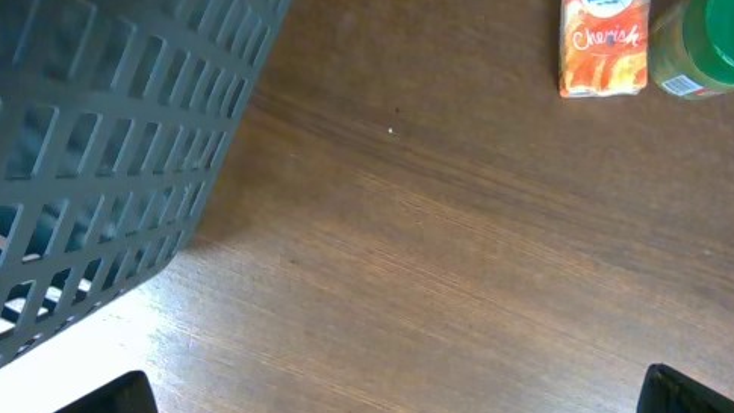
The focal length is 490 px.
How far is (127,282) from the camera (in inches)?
12.06

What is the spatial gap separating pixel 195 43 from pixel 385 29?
16.0 centimetres

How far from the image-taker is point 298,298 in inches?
14.99

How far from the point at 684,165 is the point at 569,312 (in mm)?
132

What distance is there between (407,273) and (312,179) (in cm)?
10.0

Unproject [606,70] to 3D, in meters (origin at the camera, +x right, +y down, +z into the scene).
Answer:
(0.156, -0.089, 0.312)

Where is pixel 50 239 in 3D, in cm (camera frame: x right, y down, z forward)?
(-12.9, 1.4, 20.9)

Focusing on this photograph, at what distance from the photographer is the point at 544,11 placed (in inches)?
13.42

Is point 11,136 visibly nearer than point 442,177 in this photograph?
Yes

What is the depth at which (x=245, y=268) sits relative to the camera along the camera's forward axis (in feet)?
1.27

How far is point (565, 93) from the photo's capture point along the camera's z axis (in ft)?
1.07

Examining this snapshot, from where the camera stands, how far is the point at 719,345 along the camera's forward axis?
0.33 m

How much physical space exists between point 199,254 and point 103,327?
0.341 feet

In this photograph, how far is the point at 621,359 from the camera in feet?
1.13

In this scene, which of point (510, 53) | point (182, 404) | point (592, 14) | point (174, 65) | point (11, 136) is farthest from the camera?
point (182, 404)

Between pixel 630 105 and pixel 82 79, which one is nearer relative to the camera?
pixel 82 79

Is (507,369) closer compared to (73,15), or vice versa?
(73,15)

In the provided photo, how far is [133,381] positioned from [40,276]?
150 mm

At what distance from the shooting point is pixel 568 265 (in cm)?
34.7

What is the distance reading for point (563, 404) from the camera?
35.3 centimetres

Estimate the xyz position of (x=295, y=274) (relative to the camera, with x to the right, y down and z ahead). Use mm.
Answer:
(-54, 52, 380)

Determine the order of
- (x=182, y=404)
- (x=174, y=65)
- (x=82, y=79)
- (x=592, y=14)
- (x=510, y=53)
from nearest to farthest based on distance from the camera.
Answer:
(x=82, y=79) < (x=174, y=65) < (x=592, y=14) < (x=510, y=53) < (x=182, y=404)

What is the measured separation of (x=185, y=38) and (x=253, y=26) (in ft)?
0.29
